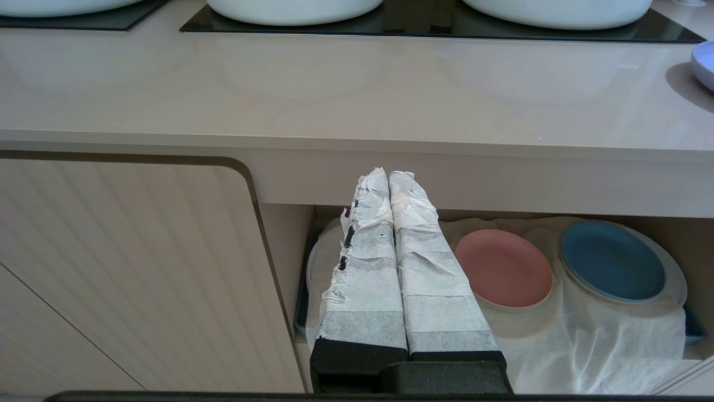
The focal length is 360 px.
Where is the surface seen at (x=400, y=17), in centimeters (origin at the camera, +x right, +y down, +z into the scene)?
(6.8, -32.2, 61.2)

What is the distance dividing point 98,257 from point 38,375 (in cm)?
63.9

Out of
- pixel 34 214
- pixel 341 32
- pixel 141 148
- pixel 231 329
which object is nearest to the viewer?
pixel 141 148

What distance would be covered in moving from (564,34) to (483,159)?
13.79 inches

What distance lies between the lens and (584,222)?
2.615ft

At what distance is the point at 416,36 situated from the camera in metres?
0.550

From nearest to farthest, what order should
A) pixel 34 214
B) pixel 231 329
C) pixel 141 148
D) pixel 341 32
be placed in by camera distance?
pixel 141 148, pixel 34 214, pixel 341 32, pixel 231 329

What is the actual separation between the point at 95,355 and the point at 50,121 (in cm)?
61.1

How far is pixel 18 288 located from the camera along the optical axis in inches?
22.70

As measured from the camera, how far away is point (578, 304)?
70.2cm

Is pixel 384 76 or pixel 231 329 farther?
pixel 231 329

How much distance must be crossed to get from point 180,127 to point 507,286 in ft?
2.125

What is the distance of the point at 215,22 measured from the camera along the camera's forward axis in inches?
22.98

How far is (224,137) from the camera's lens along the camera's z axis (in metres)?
0.359

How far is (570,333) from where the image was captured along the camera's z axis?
679 mm

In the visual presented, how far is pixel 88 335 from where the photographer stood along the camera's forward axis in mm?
690

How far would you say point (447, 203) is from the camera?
428 millimetres

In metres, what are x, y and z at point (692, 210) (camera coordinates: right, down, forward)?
(0.384, 0.006, 0.415)

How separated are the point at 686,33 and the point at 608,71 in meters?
0.229

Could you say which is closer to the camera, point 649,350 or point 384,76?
point 384,76

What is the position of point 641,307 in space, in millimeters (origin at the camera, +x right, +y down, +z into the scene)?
(539, 195, 689)

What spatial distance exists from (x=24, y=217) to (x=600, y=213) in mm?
716

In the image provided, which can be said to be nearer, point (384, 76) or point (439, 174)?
point (439, 174)
